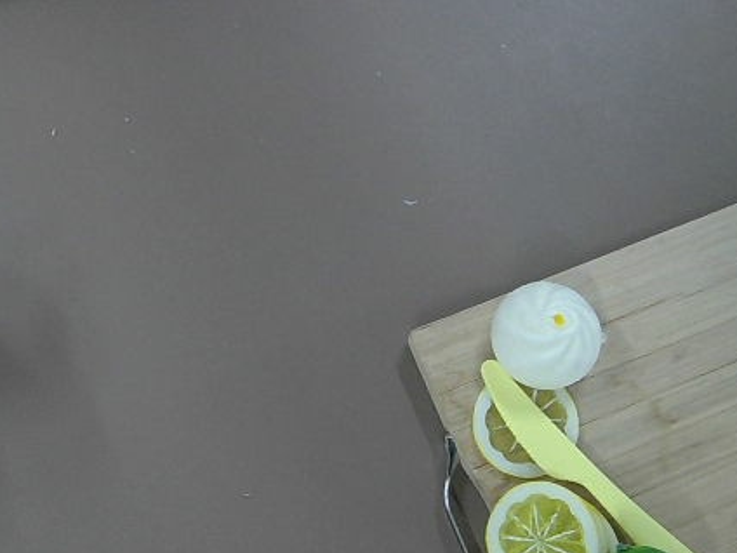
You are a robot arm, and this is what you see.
### Estimate how far the surface at (524, 56) lies from the surface at (584, 353) in the physical scene. Answer in a sentence.
The distance separating the surface at (584, 353) and the surface at (524, 56) is roughly 22.0 centimetres.

### How much distance separates the camera from the surface at (411, 136)? Tell me briefly.
The camera depth at the surface at (411, 136) is 52.0 centimetres.

### Does the surface at (584, 353) fall at a range of less than 70 centimetres from the camera? Yes or no?
Yes

### What's the camera's distance to the surface at (461, 529)? Answer in a sentence.
Looking through the camera, the surface at (461, 529) is about 43.7 centimetres away.

### Would you say the surface at (524, 56) sits under 80 centimetres away from the camera? Yes or no?
Yes

### Looking at this photo, what's the depth of the surface at (272, 122)? Answer in a sentence.
The camera is separated from the surface at (272, 122) by 52.0 centimetres.

